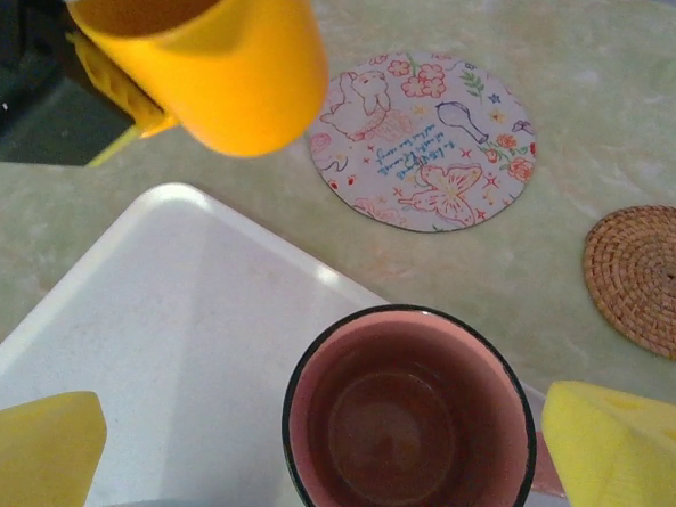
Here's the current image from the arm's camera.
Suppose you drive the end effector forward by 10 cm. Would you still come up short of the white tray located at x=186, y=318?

yes

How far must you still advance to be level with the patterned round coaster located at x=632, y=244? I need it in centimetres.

19.5 cm

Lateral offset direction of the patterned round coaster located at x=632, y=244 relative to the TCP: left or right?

right

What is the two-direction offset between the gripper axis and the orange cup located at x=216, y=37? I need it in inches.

1.3 in left, then 2.8 in up

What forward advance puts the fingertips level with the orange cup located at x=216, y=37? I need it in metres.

0.088 m

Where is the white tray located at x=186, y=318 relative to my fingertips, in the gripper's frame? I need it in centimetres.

9.0 cm left, then 10.8 cm down, then 18.4 cm forward

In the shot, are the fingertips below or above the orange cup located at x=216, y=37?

below

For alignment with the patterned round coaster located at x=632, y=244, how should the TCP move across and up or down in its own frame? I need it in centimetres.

21.1 cm right, then 5.7 cm down

